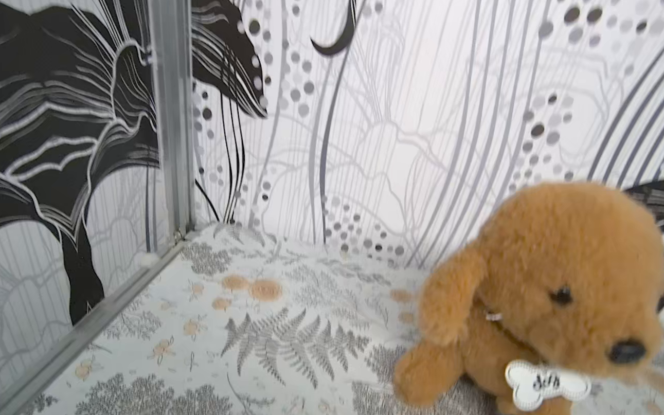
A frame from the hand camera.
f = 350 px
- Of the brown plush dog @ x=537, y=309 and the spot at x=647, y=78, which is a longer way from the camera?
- The spot at x=647, y=78
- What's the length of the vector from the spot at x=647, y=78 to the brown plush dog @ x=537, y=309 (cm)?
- About 35.4 cm
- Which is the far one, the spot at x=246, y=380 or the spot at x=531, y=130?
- The spot at x=531, y=130
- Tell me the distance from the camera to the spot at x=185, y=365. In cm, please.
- About 30.9 cm
